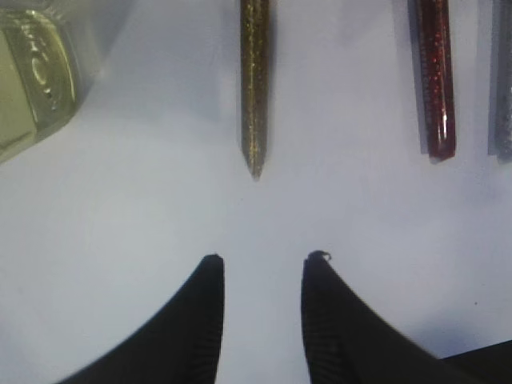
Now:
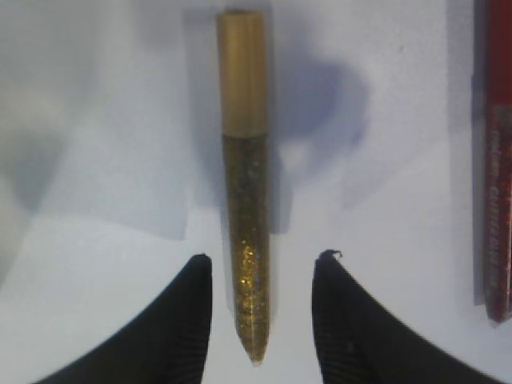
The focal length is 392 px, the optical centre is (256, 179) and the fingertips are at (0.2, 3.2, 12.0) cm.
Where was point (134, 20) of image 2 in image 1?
out of view
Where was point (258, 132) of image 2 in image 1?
out of view
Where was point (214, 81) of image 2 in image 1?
out of view
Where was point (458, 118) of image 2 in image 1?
out of view
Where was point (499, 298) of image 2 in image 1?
[433, 133]
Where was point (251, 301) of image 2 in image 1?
[253, 116]
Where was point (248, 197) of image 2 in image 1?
[255, 25]
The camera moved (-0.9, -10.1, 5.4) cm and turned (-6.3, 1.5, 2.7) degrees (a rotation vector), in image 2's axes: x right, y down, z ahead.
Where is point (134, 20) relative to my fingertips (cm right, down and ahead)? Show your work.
Same point in image 1: out of view, so can't triangulate
Depth ≈ 10.8 cm
Right of the camera = (x - centre x) * depth / focal length = (134 - 256) * 10.8 / 392 = -3.4 cm
Down from the camera = (y - centre y) * depth / focal length = (20 - 179) * 10.8 / 392 = -4.4 cm
Offset = (right, down, depth) - fingertips = (-3.4, -4.4, 10.8) - (0.2, 3.2, 12.0) = (-3.6, -7.6, -1.2) cm
Is that point where the fingertips would close? no
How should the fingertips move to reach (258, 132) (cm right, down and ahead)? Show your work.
Same point in image 1: out of view, so can't triangulate
Depth ≈ 11.5 cm
Right of the camera = (x - centre x) * depth / focal length = (258 - 256) * 11.5 / 392 = 0.1 cm
Down from the camera = (y - centre y) * depth / focal length = (132 - 179) * 11.5 / 392 = -1.4 cm
Offset = (right, down, depth) - fingertips = (0.1, -1.4, 11.5) - (0.2, 3.2, 12.0) = (-0.1, -4.6, -0.5) cm
Is that point where the fingertips would close? no
